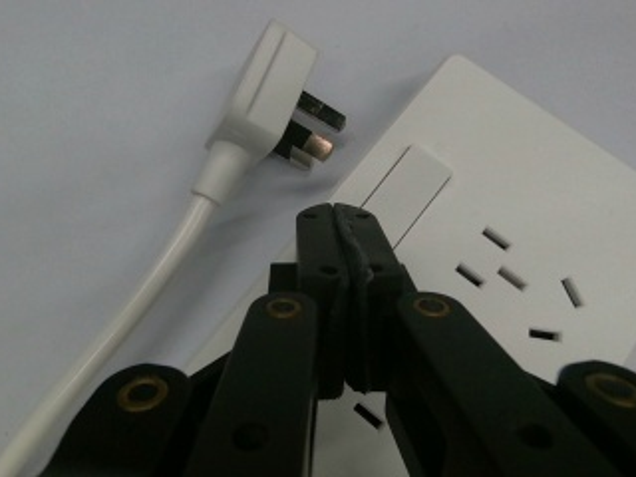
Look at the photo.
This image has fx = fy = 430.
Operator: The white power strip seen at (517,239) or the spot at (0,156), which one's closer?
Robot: white power strip seen at (517,239)
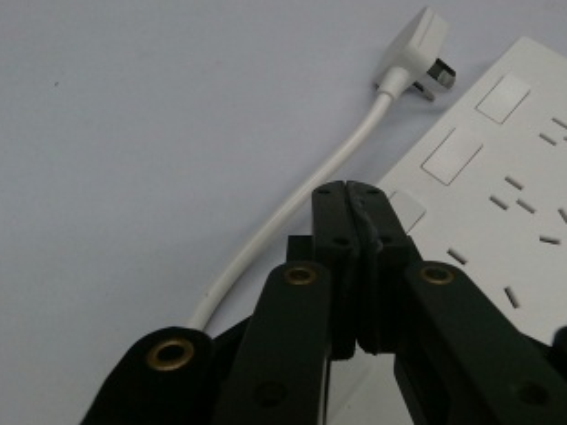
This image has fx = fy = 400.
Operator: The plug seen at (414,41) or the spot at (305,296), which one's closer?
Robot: spot at (305,296)
